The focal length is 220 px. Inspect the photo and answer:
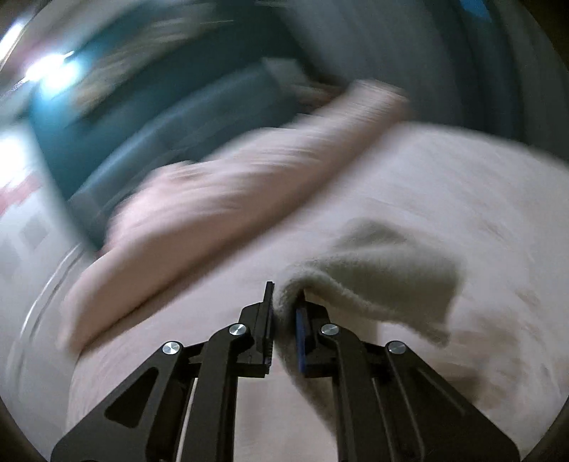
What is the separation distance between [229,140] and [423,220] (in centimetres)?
136.2

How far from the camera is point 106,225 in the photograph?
129.1cm

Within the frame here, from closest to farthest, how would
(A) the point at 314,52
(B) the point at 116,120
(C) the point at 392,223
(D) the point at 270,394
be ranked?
(D) the point at 270,394, (C) the point at 392,223, (B) the point at 116,120, (A) the point at 314,52

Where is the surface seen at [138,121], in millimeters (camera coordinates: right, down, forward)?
(-1070, -807, 1194)

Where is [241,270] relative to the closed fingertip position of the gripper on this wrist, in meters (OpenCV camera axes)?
(-0.096, 0.050, 0.346)

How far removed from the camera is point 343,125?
63.3 cm

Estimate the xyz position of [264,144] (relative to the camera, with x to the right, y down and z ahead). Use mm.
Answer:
(-63, -272, 647)

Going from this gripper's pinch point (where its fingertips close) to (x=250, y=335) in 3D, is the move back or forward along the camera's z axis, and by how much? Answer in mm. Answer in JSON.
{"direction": "back", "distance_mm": 50}

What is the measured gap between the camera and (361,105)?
0.66 metres

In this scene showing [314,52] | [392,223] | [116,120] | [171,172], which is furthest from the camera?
[314,52]

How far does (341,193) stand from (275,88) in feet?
4.16

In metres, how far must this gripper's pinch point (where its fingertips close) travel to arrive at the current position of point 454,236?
0.30

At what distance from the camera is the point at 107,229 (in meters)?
1.30

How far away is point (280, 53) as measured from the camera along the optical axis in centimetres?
128.6

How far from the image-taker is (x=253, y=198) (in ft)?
1.90

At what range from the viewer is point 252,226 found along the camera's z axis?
59.9cm

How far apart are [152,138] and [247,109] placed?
0.71m

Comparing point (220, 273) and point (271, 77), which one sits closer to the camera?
point (220, 273)

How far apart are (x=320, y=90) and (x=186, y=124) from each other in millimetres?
1065

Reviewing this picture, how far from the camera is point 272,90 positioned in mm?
1347

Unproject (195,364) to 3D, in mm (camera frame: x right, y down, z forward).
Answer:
(-33, 50, 66)

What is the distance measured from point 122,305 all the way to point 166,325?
0.28 meters

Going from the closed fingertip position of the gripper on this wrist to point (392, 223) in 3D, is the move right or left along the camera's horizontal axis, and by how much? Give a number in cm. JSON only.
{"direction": "right", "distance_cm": 19.3}

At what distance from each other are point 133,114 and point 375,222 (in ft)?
5.67

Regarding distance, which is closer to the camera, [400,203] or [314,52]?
[400,203]

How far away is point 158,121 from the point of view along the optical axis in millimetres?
1234

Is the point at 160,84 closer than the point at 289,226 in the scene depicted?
No
